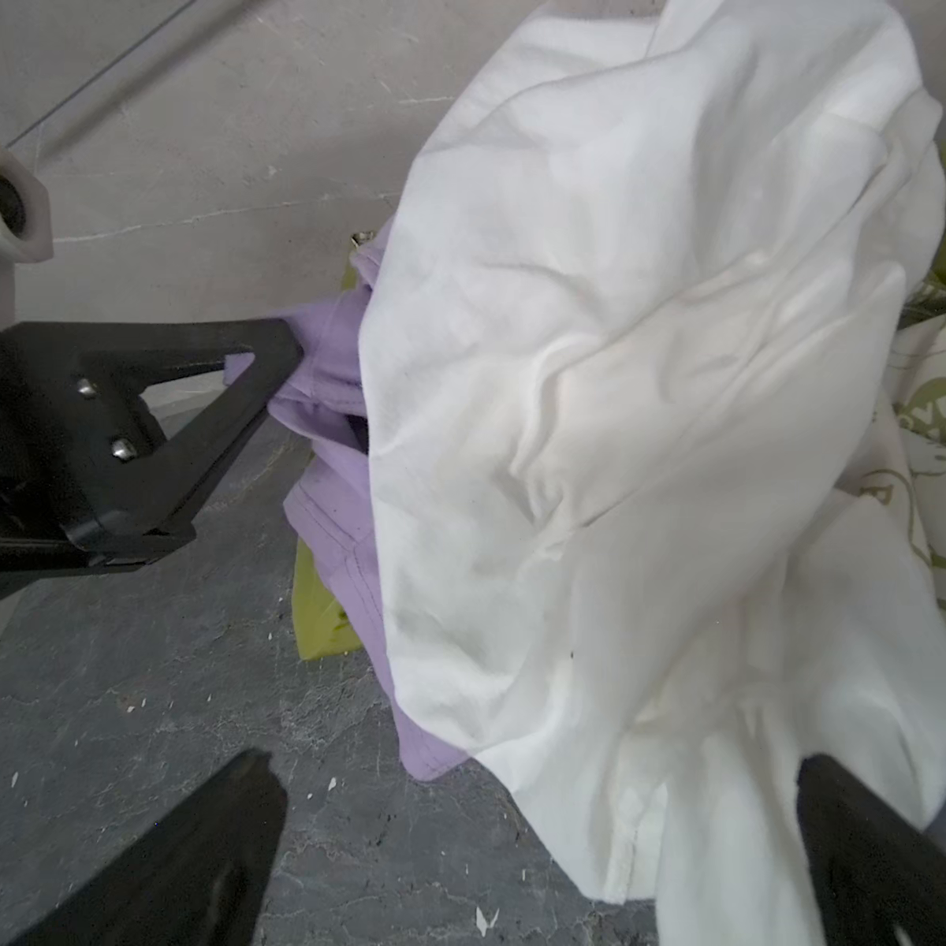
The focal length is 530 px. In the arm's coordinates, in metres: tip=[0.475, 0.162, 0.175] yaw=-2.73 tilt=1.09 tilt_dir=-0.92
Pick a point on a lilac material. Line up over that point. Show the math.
Lilac material: pixel (329, 514)
Where the gripper would land: (695, 806)
Offset right in the image ≈ -0.165 m
Offset up in the image ≈ 0.132 m
Image right, in the arm's axes = (cos(yaw), sin(yaw)) = (cos(-2.73), sin(-2.73)) = (-0.916, -0.400)
Image up, in the arm's axes = (-sin(yaw), cos(yaw)) = (0.400, -0.916)
Move = offset right * image right + offset up * image up = -0.165 * (-0.916, -0.400) + 0.132 * (0.400, -0.916) = (0.204, -0.055) m
Target = tip + move = (0.475, 0.162) + (0.204, -0.055) = (0.679, 0.107) m
Length of the move = sqrt(0.204^2 + (-0.055)^2) = 0.211 m
Lined up already (within 0.02 m)? 0.211 >= 0.02, so no
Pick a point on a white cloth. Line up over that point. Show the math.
White cloth: pixel (766, 106)
Where the gripper would land: (695, 806)
Offset right in the image ≈ 0.076 m
Offset up in the image ≈ 0.165 m
Image right, in the arm's axes = (cos(yaw), sin(yaw)) = (cos(-2.73), sin(-2.73)) = (-0.916, -0.400)
Image up, in the arm's axes = (-sin(yaw), cos(yaw)) = (0.400, -0.916)
Move = offset right * image right + offset up * image up = 0.076 * (-0.916, -0.400) + 0.165 * (0.400, -0.916) = (-0.004, -0.182) m
Target = tip + move = (0.475, 0.162) + (-0.004, -0.182) = (0.471, -0.020) m
Length of the move = sqrt((-0.004)^2 + (-0.182)^2) = 0.182 m
Lined up already (within 0.02 m)? 0.182 >= 0.02, so no
